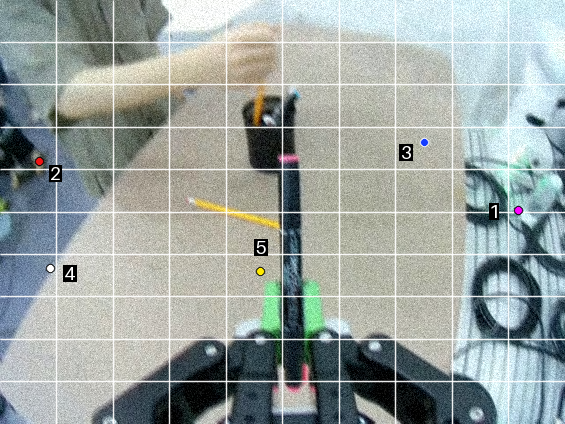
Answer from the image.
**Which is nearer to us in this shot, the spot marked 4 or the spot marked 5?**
The nearer one is the spot marked 5.

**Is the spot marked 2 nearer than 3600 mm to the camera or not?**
yes

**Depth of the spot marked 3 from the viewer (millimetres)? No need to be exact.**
Depth: 556 mm.

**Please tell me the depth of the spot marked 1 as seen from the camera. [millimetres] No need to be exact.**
Maybe 622 mm.

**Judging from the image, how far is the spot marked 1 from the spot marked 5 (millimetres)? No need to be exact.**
About 636 mm, straight-line.

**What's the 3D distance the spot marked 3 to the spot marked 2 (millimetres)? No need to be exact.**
Close to 2531 mm.

